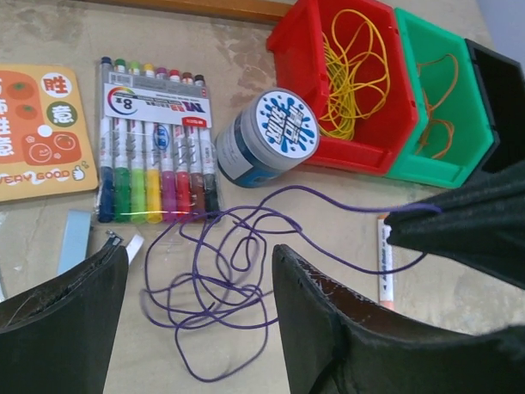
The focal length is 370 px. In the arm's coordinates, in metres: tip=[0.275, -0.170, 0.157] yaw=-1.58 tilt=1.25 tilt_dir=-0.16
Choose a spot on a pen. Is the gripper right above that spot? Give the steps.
Pen: pixel (104, 150)
Where the gripper would land: (123, 292)
Gap right in the image ≈ -0.028 m
Gap up in the image ≈ 0.102 m
Image right, in the arm's axes = (cos(yaw), sin(yaw)) = (cos(-1.58), sin(-1.58)) = (-0.009, -1.000)
Image up, in the arm's axes = (-sin(yaw), cos(yaw)) = (1.000, -0.009)
Move = gap right × image right + gap up × image up = -0.028 × (-0.009, -1.000) + 0.102 × (1.000, -0.009) = (0.102, 0.027) m
Goal = tip + move = (0.275, -0.170) + (0.102, 0.027) = (0.377, -0.143) m
Distance to move = √(0.102² + 0.027²) = 0.106 m
Lined up (within 0.02 m)? 0.106 ≥ 0.02, so no
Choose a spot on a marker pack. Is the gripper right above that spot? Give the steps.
Marker pack: pixel (157, 159)
Where the gripper would land: (123, 292)
Gap right in the image ≈ 0.014 m
Gap up in the image ≈ 0.104 m
Image right, in the arm's axes = (cos(yaw), sin(yaw)) = (cos(-1.58), sin(-1.58)) = (-0.009, -1.000)
Image up, in the arm's axes = (-sin(yaw), cos(yaw)) = (1.000, -0.009)
Move = gap right × image right + gap up × image up = 0.014 × (-0.009, -1.000) + 0.104 × (1.000, -0.009) = (0.104, -0.015) m
Goal = tip + move = (0.275, -0.170) + (0.104, -0.015) = (0.379, -0.185) m
Distance to move = √(0.104² + (-0.015)²) = 0.105 m
Lined up (within 0.02 m)? 0.105 ≥ 0.02, so no
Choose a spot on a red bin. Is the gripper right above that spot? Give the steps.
Red bin: pixel (365, 155)
Where the gripper would land: (123, 292)
Gap right in the image ≈ 0.217 m
Gap up in the image ≈ 0.140 m
Image right, in the arm's axes = (cos(yaw), sin(yaw)) = (cos(-1.58), sin(-1.58)) = (-0.009, -1.000)
Image up, in the arm's axes = (-sin(yaw), cos(yaw)) = (1.000, -0.009)
Move = gap right × image right + gap up × image up = 0.217 × (-0.009, -1.000) + 0.140 × (1.000, -0.009) = (0.138, -0.218) m
Goal = tip + move = (0.275, -0.170) + (0.138, -0.218) = (0.413, -0.388) m
Distance to move = √(0.138² + (-0.218)²) = 0.258 m
Lined up (within 0.02 m)? 0.258 ≥ 0.02, so no
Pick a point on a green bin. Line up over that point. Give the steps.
Green bin: pixel (428, 41)
Where the gripper would land: (123, 292)
Gap right in the image ≈ 0.312 m
Gap up in the image ≈ 0.297 m
Image right, in the arm's axes = (cos(yaw), sin(yaw)) = (cos(-1.58), sin(-1.58)) = (-0.009, -1.000)
Image up, in the arm's axes = (-sin(yaw), cos(yaw)) = (1.000, -0.009)
Move = gap right × image right + gap up × image up = 0.312 × (-0.009, -1.000) + 0.297 × (1.000, -0.009) = (0.294, -0.315) m
Goal = tip + move = (0.275, -0.170) + (0.294, -0.315) = (0.569, -0.485) m
Distance to move = √(0.294² + (-0.315)²) = 0.431 m
Lined up to begin with (within 0.02 m)? 0.431 ≥ 0.02, so no
